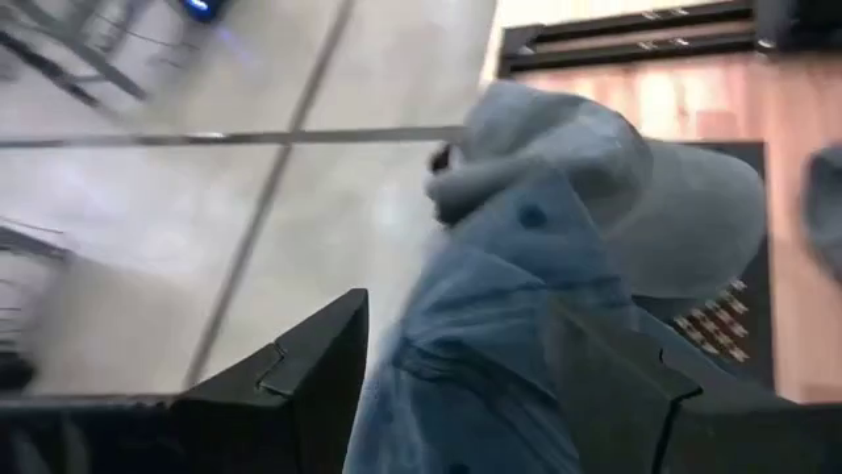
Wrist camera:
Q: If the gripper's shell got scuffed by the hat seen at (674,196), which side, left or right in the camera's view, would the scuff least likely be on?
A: left
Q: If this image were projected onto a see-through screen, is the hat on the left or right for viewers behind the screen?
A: left
